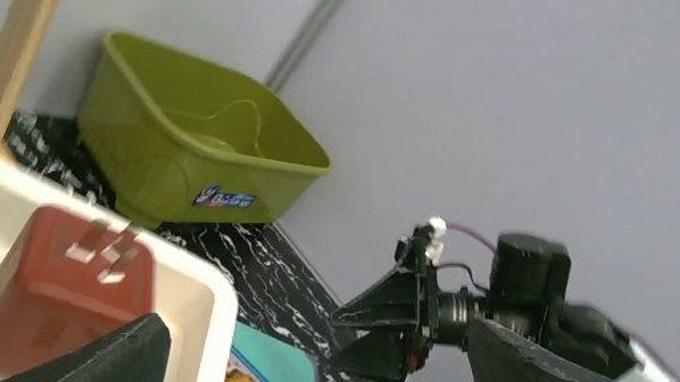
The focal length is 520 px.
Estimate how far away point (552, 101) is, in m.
0.813
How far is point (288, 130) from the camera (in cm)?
100.0
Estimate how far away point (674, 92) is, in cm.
72.9
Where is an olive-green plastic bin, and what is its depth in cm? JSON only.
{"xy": [255, 162], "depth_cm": 74.0}
